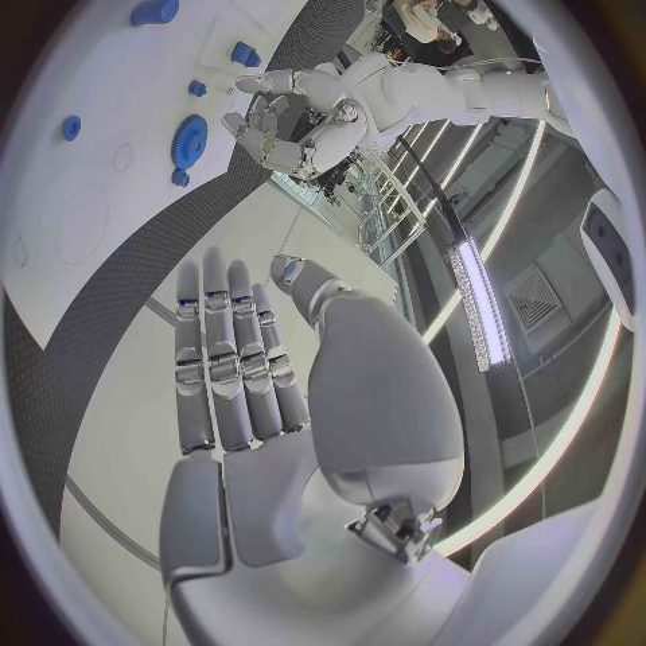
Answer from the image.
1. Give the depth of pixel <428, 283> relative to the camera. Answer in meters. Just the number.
2.260
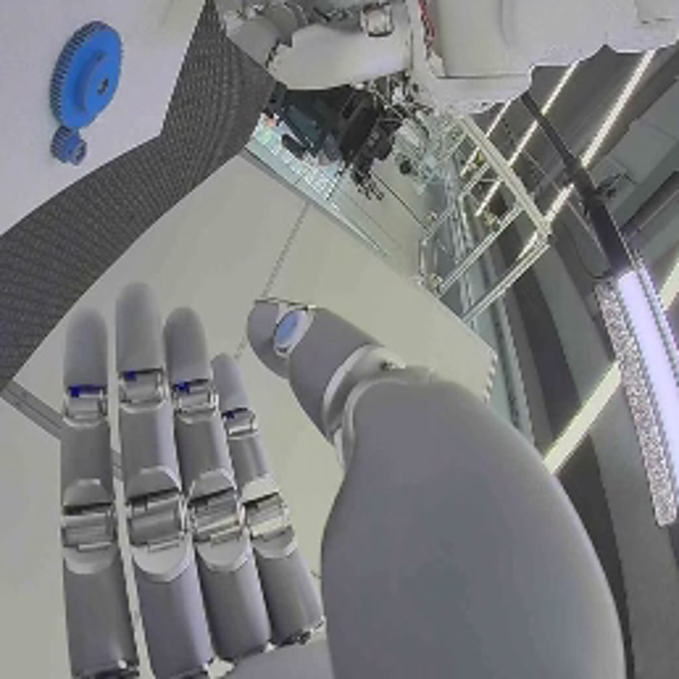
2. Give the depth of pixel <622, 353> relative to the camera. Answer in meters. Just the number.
0.499
